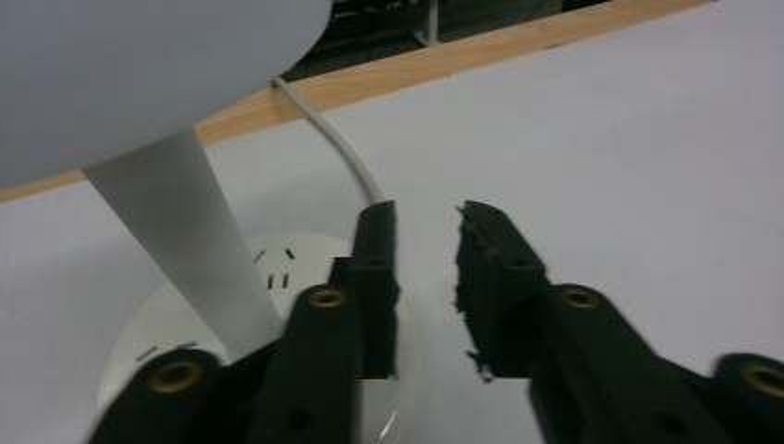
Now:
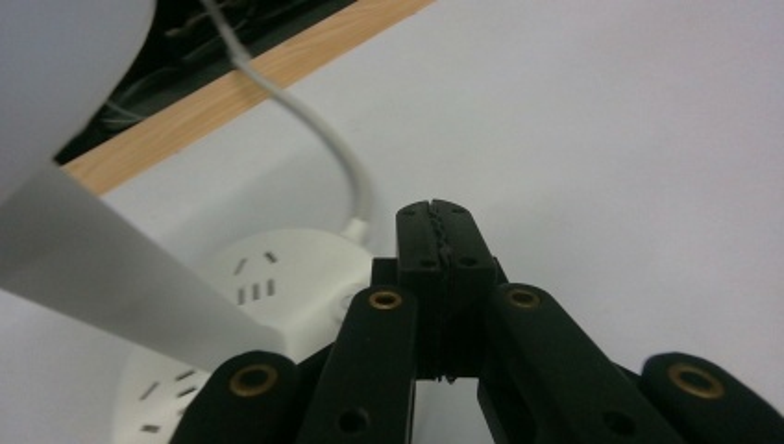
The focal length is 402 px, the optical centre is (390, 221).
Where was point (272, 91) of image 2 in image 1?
[307, 112]
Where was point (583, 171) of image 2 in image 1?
[581, 238]
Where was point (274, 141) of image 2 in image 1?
[301, 156]
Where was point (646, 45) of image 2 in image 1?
[645, 145]
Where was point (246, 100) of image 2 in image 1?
[278, 116]
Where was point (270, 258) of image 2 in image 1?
[289, 254]
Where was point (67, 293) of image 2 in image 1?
[153, 220]
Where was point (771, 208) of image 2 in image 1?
[740, 302]
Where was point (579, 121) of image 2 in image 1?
[582, 196]
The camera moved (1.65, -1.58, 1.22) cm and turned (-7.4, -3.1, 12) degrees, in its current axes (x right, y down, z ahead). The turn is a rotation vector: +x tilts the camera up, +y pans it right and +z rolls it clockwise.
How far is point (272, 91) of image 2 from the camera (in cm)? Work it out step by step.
In image 1: (307, 112)
Lens distortion: small
With the camera's turn undone = (307, 112) rotated by (7.4, 3.1, -12) degrees = (299, 74)
Parallax in x = 299 - 272 = 27 px
Pixels from centre = 299 - 390 = -91 px
Depth = (focal length * move right - pixels from centre * move ahead) / parallax = (402 * 1.65 - (-91) * 1.22) / 27 = (663.3 - (-111.02)) / 27 = 774.32 / 27 = 28.7 cm
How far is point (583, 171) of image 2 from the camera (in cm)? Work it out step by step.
In image 1: (581, 238)
Lens distortion: small
With the camera's turn undone = (581, 238) rotated by (7.4, 3.1, -12) degrees = (604, 142)
Parallax in y = 142 - 171 = -29 px
Pixels from centre = 142 - 221 = -79 px
Depth = (focal length * move down - pixels from centre * move ahead) / parallax = (402 * (-1.58) - (-79) * 1.22) / (-29) = (-635.16 - (-96.38)) / (-29) = -538.78 / (-29) = 18.6 cm
